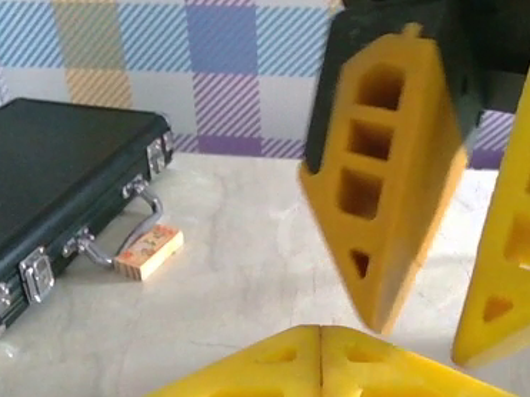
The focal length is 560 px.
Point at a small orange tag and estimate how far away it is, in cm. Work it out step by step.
Position in the image: (160, 242)
Edges: (124, 274), (174, 227)
Size in pixels = sqrt((174 - 124)^2 + (274 - 227)^2) = 69 px
Physical size ≈ 6.1 cm
Depth = focal length * physical size / size in pixels = 560 * 6.1 / 69 = 49.5 cm
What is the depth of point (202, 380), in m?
0.073
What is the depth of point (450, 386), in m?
0.071
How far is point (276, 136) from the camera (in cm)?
75.0
